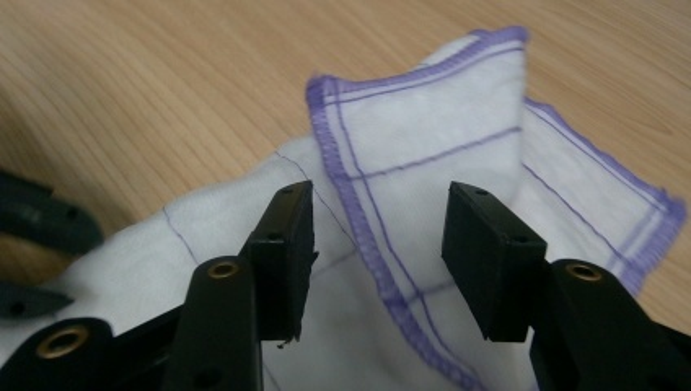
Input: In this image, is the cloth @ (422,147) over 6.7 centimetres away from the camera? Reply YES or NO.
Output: YES
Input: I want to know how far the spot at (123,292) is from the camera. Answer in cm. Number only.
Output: 9.5
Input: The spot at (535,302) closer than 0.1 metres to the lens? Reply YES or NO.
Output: YES
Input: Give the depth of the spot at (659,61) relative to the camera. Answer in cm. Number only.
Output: 22.2
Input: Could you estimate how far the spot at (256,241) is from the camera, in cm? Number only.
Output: 7.0
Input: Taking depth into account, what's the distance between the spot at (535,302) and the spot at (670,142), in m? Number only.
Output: 0.182
